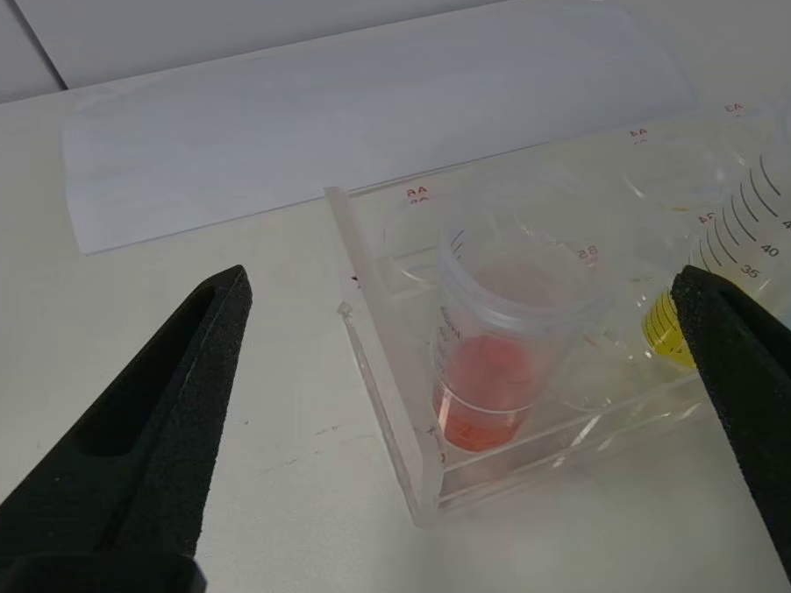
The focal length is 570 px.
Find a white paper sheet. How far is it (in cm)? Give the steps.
Location: (444, 89)
Endpoints: (66, 176), (647, 36)
Apparent size = √((647 − 66)² + (176 − 36)²) = 598 px
Real size ≈ 30.4 cm
Depth = focal length × real size / apparent size = 570 × 30.4 / 598 = 29.0 cm
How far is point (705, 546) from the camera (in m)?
0.181
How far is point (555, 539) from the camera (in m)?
0.182
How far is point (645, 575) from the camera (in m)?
0.177
